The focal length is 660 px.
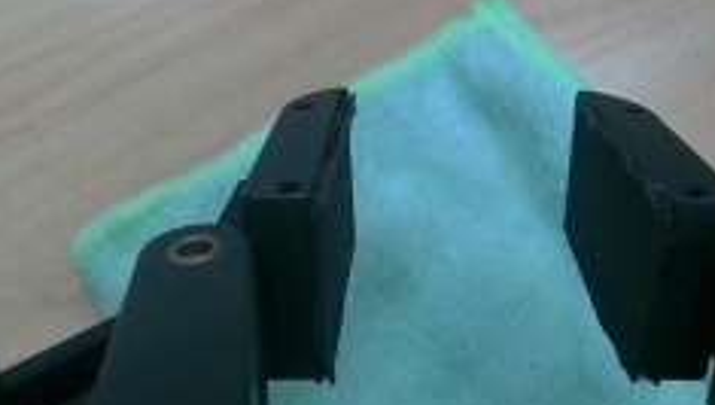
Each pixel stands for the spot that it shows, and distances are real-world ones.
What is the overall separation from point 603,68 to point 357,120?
6.8 cm

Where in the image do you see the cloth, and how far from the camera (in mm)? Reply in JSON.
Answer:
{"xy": [491, 293], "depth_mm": 140}

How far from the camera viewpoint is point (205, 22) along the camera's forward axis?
6.87 inches

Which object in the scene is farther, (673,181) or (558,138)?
(558,138)

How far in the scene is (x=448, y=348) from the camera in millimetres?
136

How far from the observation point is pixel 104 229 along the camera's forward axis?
150mm

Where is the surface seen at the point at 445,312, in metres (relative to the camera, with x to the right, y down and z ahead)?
(0.019, 0.023, 0.139)

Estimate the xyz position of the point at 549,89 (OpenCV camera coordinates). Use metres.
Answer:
(0.048, -0.028, 0.160)

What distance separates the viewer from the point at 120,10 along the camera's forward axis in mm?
176

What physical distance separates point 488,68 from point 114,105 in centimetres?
9.2

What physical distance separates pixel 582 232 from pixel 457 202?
0.173 feet

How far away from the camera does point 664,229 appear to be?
7.3cm

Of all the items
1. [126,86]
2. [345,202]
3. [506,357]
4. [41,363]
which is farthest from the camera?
[126,86]

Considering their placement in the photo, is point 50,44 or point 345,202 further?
point 50,44

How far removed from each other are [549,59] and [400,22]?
4.1 centimetres

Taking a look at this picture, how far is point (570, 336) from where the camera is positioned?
137mm

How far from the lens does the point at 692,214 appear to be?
0.235 ft

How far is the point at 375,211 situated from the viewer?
146 mm
